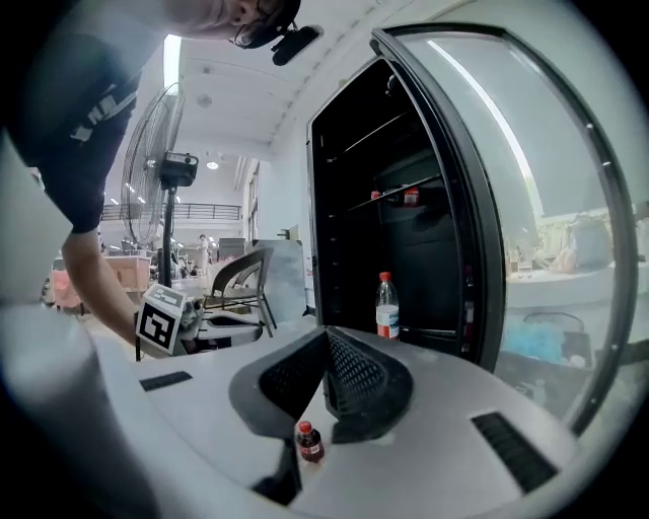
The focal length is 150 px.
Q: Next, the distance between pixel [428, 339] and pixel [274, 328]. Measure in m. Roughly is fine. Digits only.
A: 1.25
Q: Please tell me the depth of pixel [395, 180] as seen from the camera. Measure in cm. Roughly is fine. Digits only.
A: 54
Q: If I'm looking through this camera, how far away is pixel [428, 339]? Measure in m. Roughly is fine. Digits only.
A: 0.40
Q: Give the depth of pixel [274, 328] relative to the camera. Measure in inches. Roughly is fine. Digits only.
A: 49
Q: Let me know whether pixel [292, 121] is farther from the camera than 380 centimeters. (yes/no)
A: no
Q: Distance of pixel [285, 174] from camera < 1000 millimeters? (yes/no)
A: no
